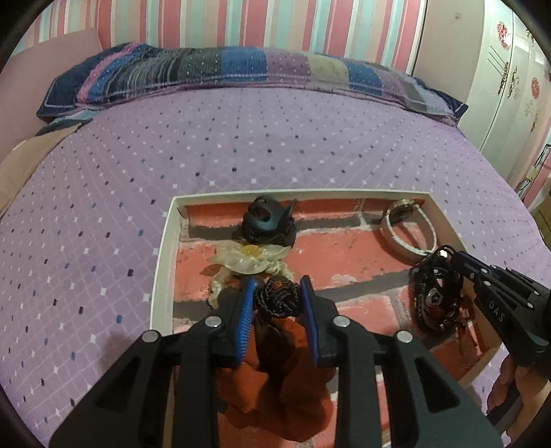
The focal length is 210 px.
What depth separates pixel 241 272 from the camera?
0.157 meters

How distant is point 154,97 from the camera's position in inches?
21.74

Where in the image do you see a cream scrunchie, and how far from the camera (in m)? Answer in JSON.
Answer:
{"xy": [246, 262], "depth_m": 0.158}

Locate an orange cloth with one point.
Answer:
(276, 379)

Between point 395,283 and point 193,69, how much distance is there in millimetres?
841

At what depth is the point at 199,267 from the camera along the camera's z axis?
0.603 ft

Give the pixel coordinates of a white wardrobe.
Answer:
(510, 86)

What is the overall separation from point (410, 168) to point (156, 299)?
449 millimetres

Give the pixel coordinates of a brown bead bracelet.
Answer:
(277, 298)

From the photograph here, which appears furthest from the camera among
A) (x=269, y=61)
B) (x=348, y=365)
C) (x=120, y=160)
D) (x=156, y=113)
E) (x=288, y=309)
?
(x=269, y=61)

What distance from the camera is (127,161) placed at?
292mm

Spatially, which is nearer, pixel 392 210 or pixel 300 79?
pixel 392 210

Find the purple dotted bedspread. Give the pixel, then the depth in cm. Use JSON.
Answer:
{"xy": [241, 148], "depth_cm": 32.3}

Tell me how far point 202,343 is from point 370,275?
0.584ft

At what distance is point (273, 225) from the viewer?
0.184 m

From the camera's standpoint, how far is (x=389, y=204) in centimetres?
24.8

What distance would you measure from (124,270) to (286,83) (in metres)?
0.743

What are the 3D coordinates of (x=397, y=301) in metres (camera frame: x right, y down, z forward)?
(0.120, 0.074, 0.176)

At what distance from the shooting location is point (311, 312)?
0.084m

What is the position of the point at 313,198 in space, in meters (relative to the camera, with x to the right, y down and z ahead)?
(0.041, -0.030, 0.225)

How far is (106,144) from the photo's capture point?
33.0 cm

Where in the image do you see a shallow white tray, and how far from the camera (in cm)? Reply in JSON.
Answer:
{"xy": [164, 248], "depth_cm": 16.1}

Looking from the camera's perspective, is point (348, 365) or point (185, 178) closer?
point (348, 365)
